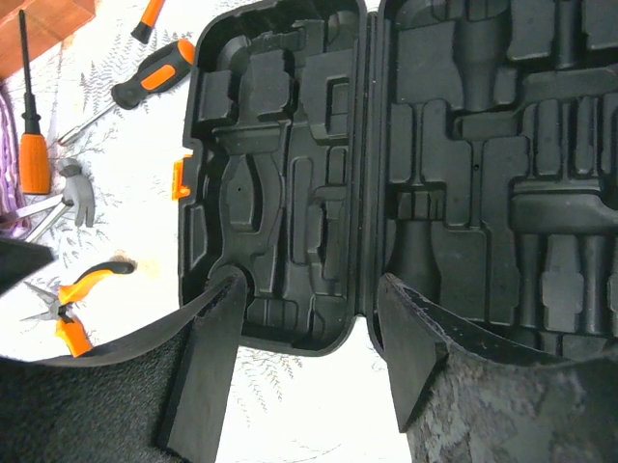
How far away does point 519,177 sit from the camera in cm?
21.2

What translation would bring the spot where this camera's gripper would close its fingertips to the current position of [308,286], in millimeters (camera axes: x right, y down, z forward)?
(-2, 18, 121)

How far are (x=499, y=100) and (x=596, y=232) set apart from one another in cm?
9.2

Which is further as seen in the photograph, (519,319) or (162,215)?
(162,215)

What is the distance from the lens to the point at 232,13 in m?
0.288

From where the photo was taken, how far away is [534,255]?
8.19 inches

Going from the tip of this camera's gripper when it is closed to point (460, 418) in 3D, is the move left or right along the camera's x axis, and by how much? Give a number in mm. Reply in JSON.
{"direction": "right", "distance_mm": 27}

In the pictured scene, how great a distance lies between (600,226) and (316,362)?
19.7 cm

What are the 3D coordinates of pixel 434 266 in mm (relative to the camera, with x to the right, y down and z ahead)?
(75, 19, 235)

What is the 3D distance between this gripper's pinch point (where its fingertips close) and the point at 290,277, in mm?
129

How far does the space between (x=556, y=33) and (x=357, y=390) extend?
0.829ft

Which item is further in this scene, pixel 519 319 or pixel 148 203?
pixel 148 203

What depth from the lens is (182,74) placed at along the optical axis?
330 mm

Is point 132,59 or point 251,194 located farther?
point 132,59

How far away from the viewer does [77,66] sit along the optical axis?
16.29 inches

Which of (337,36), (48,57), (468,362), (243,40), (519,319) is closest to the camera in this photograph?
(468,362)

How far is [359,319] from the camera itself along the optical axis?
0.877ft

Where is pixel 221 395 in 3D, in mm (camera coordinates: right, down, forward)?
(-27, 48, 114)

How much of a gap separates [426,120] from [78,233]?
361 mm

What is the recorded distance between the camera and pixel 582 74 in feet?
0.688

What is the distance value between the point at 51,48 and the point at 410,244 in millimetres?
470

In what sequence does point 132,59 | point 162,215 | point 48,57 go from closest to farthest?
point 162,215
point 132,59
point 48,57

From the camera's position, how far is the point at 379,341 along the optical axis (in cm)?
23.0

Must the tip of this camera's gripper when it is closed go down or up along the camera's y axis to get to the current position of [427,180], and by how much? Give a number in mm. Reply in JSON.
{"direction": "up", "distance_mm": 52}

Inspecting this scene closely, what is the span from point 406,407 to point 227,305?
61 mm

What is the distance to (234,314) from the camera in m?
0.129

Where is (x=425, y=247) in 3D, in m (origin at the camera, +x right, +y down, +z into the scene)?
(0.071, 0.007, 0.238)
